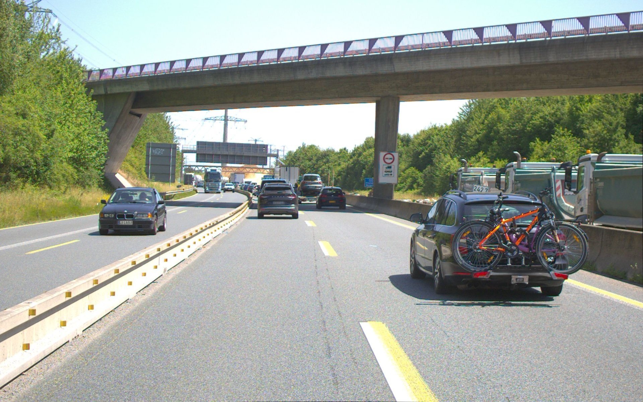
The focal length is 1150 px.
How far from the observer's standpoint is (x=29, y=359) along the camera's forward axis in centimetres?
902

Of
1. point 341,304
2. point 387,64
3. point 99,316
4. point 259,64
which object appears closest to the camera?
point 99,316

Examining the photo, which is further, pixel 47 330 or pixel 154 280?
pixel 154 280

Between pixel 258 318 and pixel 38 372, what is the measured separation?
4.14m

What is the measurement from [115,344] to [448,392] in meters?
3.63

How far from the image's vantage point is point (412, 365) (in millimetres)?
9765

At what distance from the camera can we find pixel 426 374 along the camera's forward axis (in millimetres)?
9228

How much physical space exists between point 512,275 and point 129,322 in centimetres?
458

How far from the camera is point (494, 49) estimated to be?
202 feet

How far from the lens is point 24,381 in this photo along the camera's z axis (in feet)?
28.5

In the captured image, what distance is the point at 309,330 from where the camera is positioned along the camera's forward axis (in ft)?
39.6

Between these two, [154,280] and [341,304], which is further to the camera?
[154,280]

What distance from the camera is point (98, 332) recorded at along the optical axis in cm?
1150

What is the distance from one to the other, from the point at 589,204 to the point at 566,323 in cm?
2167

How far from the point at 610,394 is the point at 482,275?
5949 millimetres

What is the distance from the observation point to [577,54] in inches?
2246

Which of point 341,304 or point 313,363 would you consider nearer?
point 313,363

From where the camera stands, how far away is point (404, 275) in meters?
19.4

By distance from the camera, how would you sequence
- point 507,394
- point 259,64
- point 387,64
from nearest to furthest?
point 507,394 → point 387,64 → point 259,64

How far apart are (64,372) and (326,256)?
15153 mm

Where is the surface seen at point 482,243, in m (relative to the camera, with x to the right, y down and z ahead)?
(2.06, 0.58, 14.48)

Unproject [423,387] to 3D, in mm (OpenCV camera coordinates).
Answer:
(787, 1433, 8697)

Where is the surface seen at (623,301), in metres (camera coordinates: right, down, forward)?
(4.09, 1.40, 15.46)
